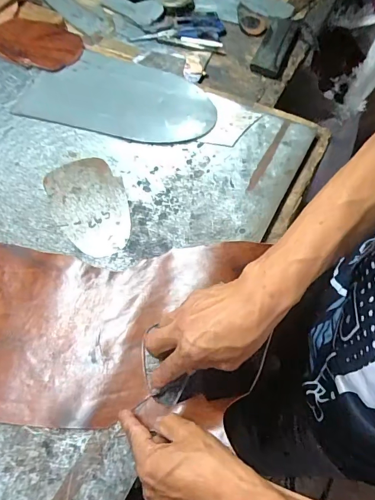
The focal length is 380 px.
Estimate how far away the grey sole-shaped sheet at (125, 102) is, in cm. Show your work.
Edge pixels: (34, 79), (216, 122)
Physical size ~ 29.6 cm
Apparent size = sqrt((216 - 34)**2 + (122 - 79)**2) = 187 px
Distance = focal length * physical size / apparent size = 380 * 29.6 / 187 = 60.1 cm
